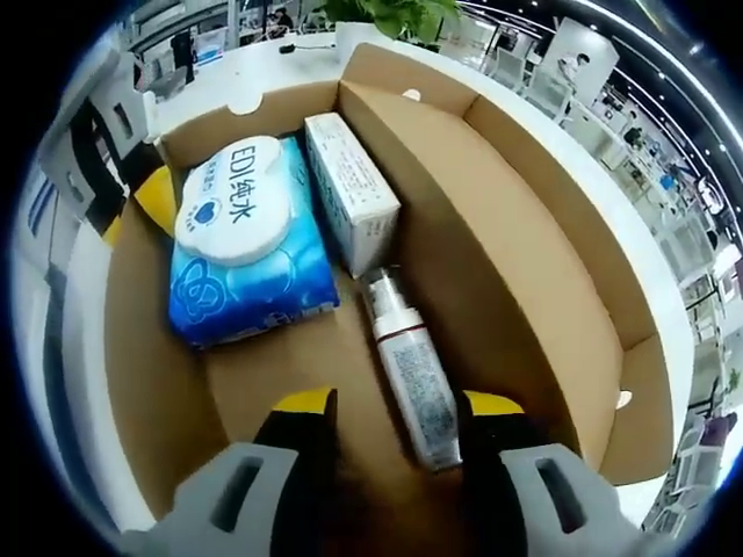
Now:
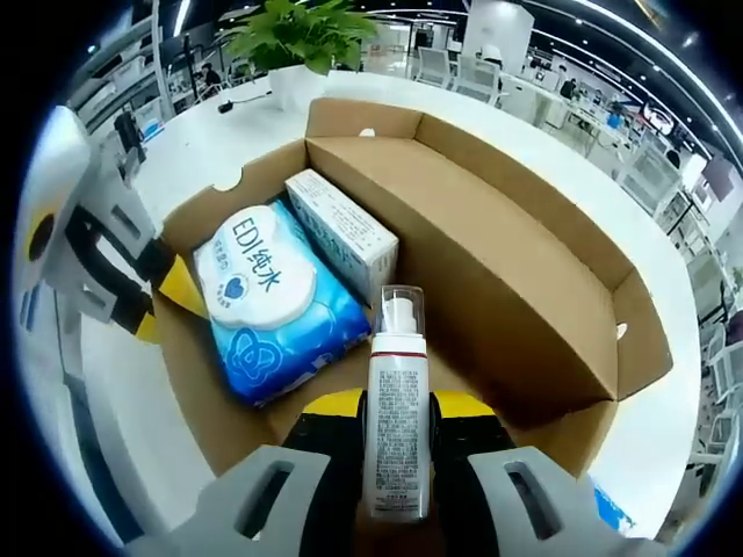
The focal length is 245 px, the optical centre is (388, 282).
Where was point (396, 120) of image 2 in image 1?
[448, 91]
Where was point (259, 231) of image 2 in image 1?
[255, 160]
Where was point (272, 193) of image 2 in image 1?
[288, 128]
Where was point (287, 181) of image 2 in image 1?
[307, 119]
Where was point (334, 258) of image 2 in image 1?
[329, 210]
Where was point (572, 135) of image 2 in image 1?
[623, 181]
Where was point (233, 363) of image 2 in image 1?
[178, 292]
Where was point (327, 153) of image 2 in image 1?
[358, 100]
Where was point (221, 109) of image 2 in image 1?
[281, 50]
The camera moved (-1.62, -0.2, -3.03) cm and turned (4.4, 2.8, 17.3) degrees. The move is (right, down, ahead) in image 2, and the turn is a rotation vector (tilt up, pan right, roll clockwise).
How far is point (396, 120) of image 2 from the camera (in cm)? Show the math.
Match in image 1: (448, 91)
Lens distortion: too large to triangulate
Estimated depth ≈ 23.6 cm
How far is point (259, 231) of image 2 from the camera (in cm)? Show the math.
Match in image 1: (255, 160)
Lens distortion: too large to triangulate
Estimated depth ≈ 15.5 cm
